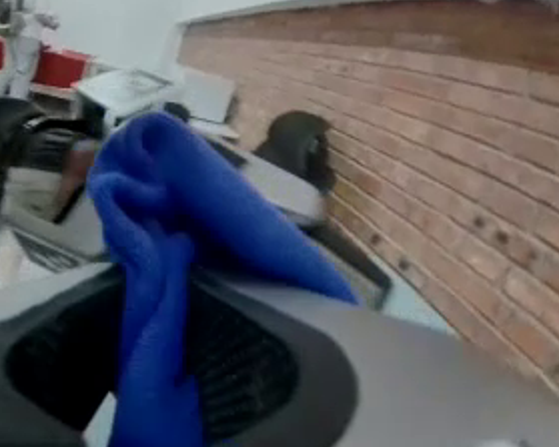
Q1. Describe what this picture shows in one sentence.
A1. A gripper holds up a blue cloth in front of a brick wall, with blurry desks and equipment in the background.

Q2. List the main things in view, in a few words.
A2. Blue cloth, dark gripper fingers, brick wall, cluttered desks

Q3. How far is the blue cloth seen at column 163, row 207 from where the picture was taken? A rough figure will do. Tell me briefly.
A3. About 96 mm.

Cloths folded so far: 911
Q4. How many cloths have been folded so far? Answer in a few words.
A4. 911 cloths

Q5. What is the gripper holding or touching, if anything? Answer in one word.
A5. Cloth

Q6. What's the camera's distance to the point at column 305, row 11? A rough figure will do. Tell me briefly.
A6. Roughly 1165 mm.

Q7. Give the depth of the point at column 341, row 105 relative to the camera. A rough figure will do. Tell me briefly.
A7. Close to 1020 mm.

